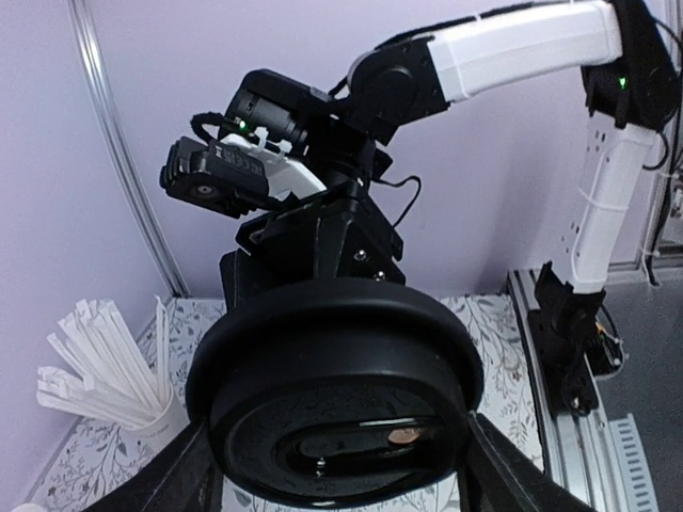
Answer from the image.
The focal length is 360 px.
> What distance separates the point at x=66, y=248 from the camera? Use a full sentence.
The point at x=66, y=248 lies at roughly 53.2 cm from the camera.
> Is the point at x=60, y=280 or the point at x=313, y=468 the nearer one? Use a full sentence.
Comparing the point at x=60, y=280 with the point at x=313, y=468, the nearer to the camera is the point at x=313, y=468.
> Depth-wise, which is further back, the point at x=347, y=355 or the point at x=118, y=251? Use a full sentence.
Seen from the camera, of the point at x=347, y=355 and the point at x=118, y=251 the further one is the point at x=118, y=251.
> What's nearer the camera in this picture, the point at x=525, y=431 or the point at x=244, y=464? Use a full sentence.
In the comparison between the point at x=525, y=431 and the point at x=244, y=464, the closer to the camera is the point at x=244, y=464.
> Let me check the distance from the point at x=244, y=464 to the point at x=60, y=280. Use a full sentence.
The direct distance between the point at x=244, y=464 and the point at x=60, y=280 works out to 63.1 cm.
